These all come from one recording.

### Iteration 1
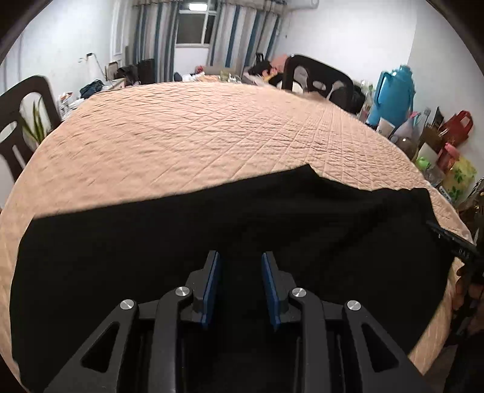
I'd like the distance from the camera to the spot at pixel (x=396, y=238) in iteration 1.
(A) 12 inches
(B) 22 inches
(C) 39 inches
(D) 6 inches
D
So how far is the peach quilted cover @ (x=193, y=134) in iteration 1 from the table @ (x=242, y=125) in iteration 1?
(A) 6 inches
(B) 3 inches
B

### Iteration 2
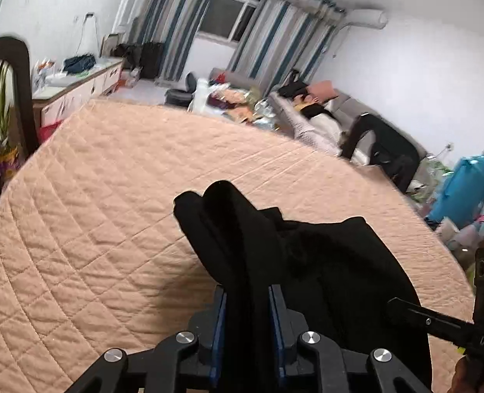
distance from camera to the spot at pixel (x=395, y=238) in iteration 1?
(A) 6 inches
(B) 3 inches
A
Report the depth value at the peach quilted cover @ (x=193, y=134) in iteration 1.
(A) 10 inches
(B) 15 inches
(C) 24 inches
A
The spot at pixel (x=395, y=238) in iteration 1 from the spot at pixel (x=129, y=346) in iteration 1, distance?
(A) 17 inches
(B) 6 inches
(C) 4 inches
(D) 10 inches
D
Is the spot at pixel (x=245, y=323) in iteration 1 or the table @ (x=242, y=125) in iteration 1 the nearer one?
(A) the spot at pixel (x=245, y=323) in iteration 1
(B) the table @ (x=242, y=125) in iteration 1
A
